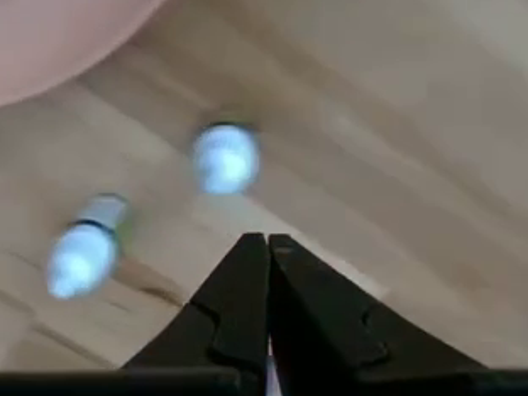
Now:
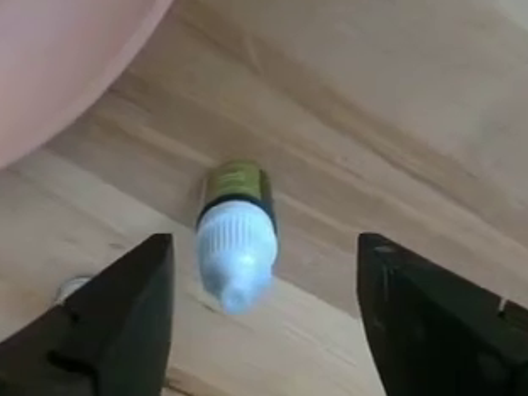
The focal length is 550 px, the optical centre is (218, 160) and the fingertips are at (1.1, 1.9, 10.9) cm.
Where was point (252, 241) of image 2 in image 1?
[236, 152]
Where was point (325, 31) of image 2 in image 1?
[308, 9]
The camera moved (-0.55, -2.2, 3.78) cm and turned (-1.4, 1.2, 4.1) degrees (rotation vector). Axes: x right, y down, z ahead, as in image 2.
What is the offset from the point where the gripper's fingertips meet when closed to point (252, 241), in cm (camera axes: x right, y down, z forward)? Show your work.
Match in image 1: (236, 152)
Lens distortion: small
Without the rotation = (236, 152) rotated by (1.4, -1.2, -4.1) degrees = (223, 138)
Parallax in y = 138 - 241 = -103 px
Pixels from centre = 138 - 160 = -22 px
Depth = (focal length · move down - pixels from centre · move ahead) / parallax = (550 · (-2.2) - (-22) · 3.78) / (-103) = (-1210 - (-83.16)) / (-103) = -1126.84 / (-103) = 10.9 cm
Right of the camera = (x - centre x) · depth / focal length = (252 - 218) · 10.9 / 550 = 0.7 cm
Down from the camera = (y - centre y) · depth / focal length = (241 - 160) · 10.9 / 550 = 1.6 cm
Offset = (right, down, depth) - fingertips = (0.7, 1.6, 10.9) - (1.1, 1.9, 10.9) = (-0.4, -0.3, 0.0) cm
If I closed now, would that point be between the fingertips? yes
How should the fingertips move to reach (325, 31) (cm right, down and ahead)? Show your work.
Match in image 1: (308, 9)
Lens distortion: small
Without the rotation = (308, 9) rotated by (1.4, -1.2, -4.1) degrees = (285, -11)
Parallax in y = -11 - 31 = -42 px
Pixels from centre = -11 - 160 = -171 px
Depth = (focal length · move down - pixels from centre · move ahead) / parallax = (550 · (-2.2) - (-171) · 3.78) / (-42) = (-1210 - (-646.38)) / (-42) = -563.62 / (-42) = 13.4 cm
Right of the camera = (x - centre x) · depth / focal length = (325 - 218) · 13.4 / 550 = 2.6 cm
Down from the camera = (y - centre y) · depth / focal length = (31 - 160) · 13.4 / 550 = -3.1 cm
Offset = (right, down, depth) - fingertips = (2.6, -3.1, 13.4) - (1.1, 1.9, 10.9) = (1.5, -5.0, 2.5) cm
If I closed now, would that point be between the fingertips? no
